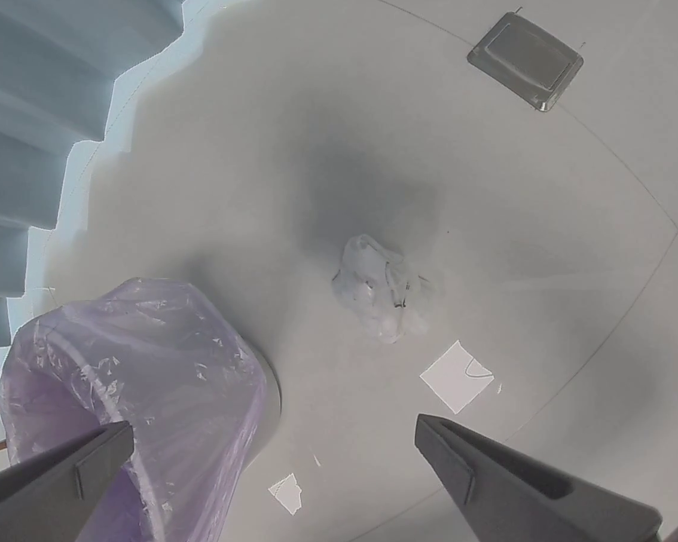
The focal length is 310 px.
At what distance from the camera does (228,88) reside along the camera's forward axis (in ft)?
1.323

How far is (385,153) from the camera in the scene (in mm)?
355

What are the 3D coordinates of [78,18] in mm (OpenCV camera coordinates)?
(-366, -389, 275)

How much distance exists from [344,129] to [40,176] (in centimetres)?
55.0

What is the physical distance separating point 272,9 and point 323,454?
65.0 cm

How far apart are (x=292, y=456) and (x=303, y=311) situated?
0.189 metres

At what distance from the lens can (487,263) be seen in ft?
1.060

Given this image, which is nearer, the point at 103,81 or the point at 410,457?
the point at 410,457

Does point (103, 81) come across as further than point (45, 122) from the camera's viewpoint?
Yes

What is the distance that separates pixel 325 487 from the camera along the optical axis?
34.2 cm

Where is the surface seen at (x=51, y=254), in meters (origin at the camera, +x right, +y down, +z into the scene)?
(-0.586, -0.038, 0.467)

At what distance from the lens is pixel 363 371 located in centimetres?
34.5

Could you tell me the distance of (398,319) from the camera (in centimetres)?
28.5

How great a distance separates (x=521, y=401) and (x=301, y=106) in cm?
43.6

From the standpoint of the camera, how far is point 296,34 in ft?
1.273

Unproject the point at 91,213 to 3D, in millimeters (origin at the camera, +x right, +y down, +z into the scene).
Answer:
(-443, -109, 443)

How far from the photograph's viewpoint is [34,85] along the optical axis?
0.272 meters

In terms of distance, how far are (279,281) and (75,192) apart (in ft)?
1.557

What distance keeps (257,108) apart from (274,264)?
0.727ft

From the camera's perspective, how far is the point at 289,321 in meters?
0.367
